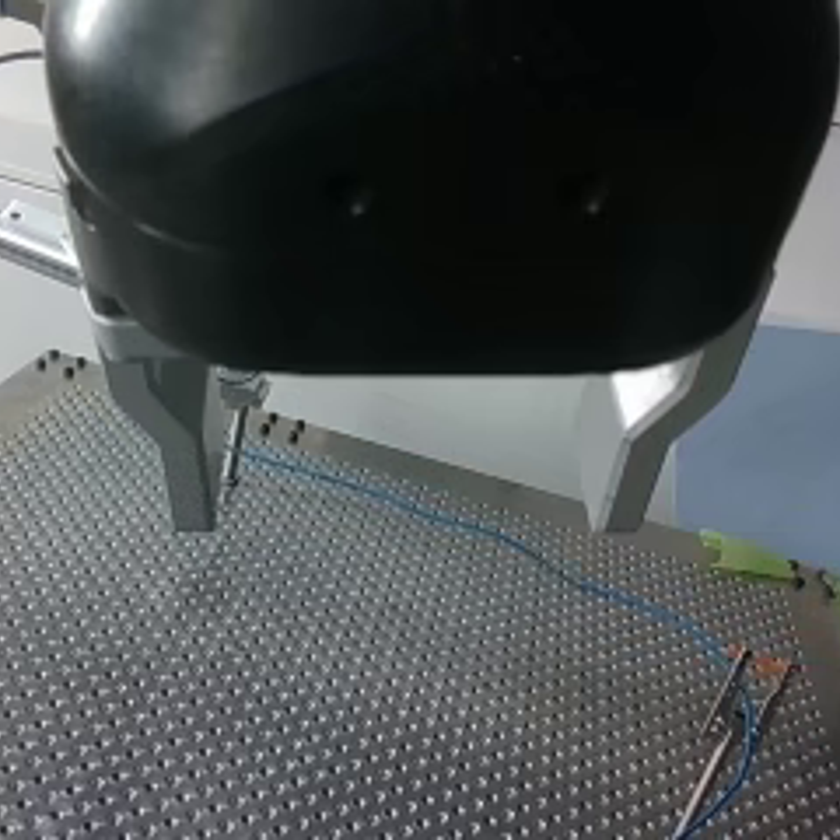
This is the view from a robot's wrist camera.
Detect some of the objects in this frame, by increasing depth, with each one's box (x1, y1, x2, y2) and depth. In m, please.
blue cable: [245, 448, 756, 840], 0.884 m
metal rod: [220, 406, 248, 490], 0.934 m
green tape: [700, 532, 798, 581], 1.022 m

